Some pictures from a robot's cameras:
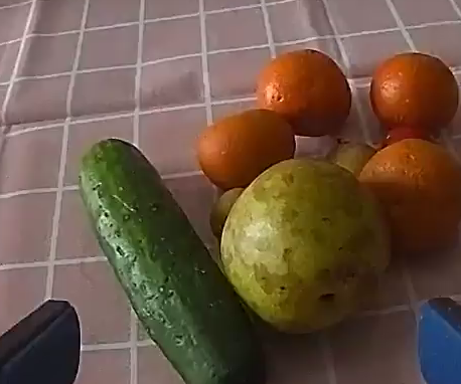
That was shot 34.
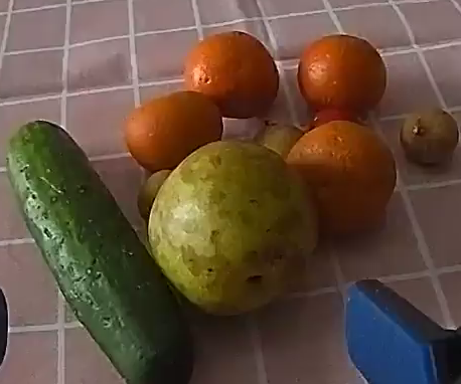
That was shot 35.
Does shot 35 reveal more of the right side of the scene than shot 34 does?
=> yes
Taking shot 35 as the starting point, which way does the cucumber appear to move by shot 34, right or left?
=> right
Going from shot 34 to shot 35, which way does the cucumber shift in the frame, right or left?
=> left
